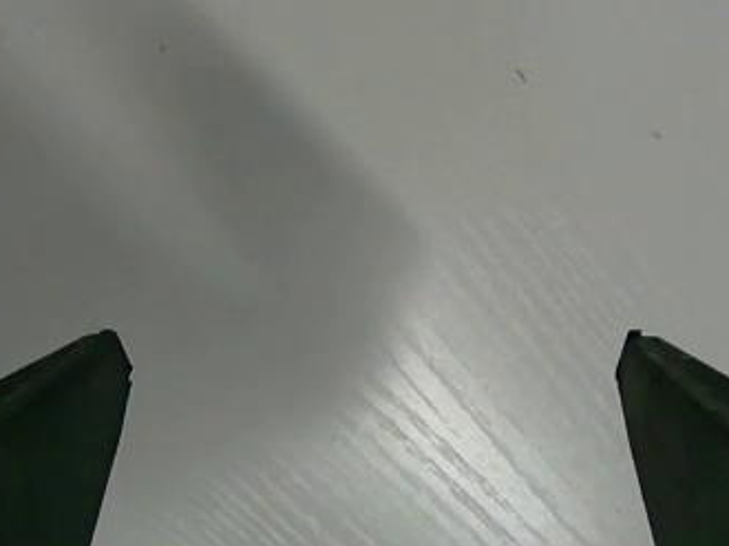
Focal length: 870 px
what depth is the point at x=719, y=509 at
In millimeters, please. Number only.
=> 104
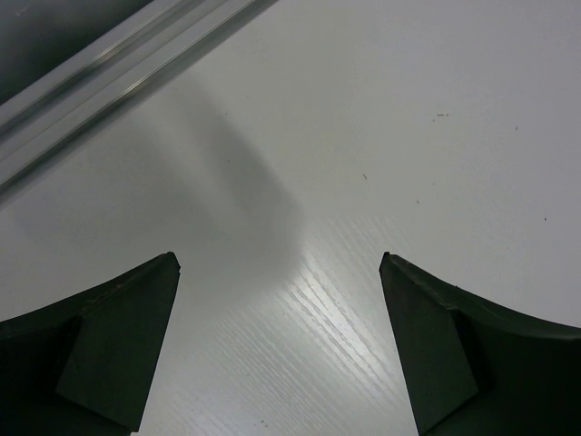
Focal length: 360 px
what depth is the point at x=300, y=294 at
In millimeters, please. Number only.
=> 231
